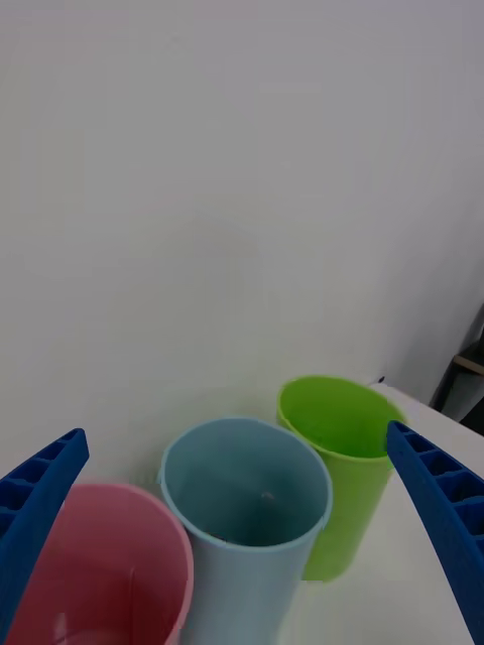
How much extra depth does the spot at column 447, row 180 have over the spot at column 70, row 135, in cm?
49.7 cm
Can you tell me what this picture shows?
Three open round containers, one pinkish red, one pale blue and one lime green, stand in a row on a white surface by a plain pale wall, with blue gripper fingers at the left and right edges.
I'm checking: the blue bin seen at column 247, row 524 further than 70 cm from the camera? Yes or no?
no
Tell me the distance from the viewpoint to the spot at column 341, row 426. [cm]
58.3 cm
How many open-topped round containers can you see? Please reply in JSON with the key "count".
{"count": 3}
Depth estimate for the spot at column 119, row 373, please. [cm]
45.7 cm
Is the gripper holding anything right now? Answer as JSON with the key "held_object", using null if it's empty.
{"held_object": null}
